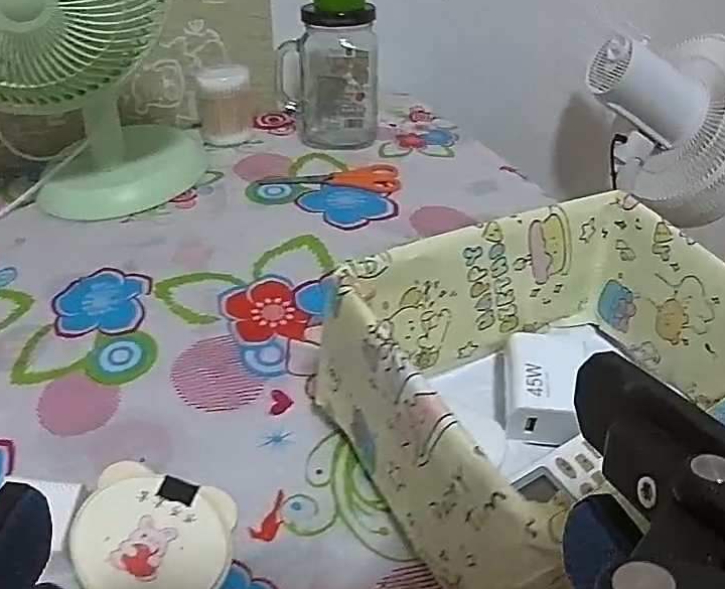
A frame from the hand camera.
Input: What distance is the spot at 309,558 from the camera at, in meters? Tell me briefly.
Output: The spot at 309,558 sits about 0.267 meters away.
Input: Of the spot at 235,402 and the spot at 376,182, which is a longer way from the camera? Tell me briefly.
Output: The spot at 376,182.
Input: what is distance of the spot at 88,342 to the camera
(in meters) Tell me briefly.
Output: That's 0.378 meters.
